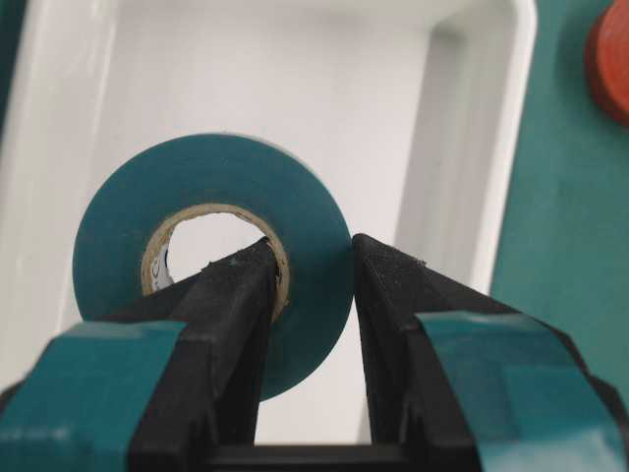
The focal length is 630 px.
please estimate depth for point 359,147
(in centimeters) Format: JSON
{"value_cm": 31.7}
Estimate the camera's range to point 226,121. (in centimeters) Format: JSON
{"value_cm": 31.9}
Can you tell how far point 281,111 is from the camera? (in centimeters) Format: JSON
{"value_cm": 31.8}
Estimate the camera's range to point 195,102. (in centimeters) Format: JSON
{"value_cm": 32.0}
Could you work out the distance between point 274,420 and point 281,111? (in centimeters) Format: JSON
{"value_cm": 15.7}
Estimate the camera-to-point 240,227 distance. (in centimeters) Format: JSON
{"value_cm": 31.5}
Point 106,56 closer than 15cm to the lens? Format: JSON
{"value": false}
